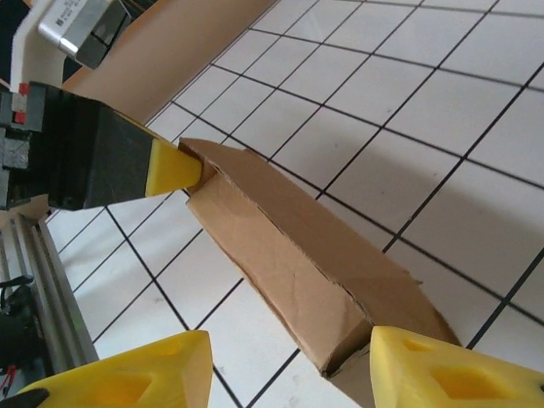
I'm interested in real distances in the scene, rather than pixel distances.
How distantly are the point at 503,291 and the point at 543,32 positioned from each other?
29.6 cm

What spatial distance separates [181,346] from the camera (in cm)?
8.0

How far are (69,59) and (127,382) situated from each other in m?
0.724

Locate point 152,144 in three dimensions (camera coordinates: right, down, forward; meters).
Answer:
(-0.068, -0.034, 0.220)

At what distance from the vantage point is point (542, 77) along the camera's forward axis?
367 mm

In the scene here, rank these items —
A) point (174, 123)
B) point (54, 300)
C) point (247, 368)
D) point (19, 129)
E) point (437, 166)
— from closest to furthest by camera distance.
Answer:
1. point (19, 129)
2. point (247, 368)
3. point (437, 166)
4. point (54, 300)
5. point (174, 123)

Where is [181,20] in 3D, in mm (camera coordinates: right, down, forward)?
(-172, -349, 735)

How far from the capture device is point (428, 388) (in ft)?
0.202

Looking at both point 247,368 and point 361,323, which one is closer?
point 361,323

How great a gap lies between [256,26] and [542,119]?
0.522 meters

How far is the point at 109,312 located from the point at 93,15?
13.93 inches

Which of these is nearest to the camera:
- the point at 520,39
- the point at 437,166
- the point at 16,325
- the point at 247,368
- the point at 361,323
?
the point at 361,323

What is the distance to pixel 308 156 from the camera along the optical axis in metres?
0.454

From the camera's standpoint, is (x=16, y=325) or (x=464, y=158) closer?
(x=464, y=158)

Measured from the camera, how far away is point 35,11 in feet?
0.671

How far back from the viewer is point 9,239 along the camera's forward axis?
67.6 cm

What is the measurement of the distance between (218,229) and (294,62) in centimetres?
42.8

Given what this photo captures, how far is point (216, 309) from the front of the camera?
390 mm

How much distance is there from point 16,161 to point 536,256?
0.342 m

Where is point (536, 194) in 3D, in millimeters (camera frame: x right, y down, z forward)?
(217, -8, 307)

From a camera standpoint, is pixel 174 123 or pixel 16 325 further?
pixel 174 123

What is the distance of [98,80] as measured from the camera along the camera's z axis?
2.282ft

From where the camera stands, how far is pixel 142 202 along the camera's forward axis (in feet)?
1.828
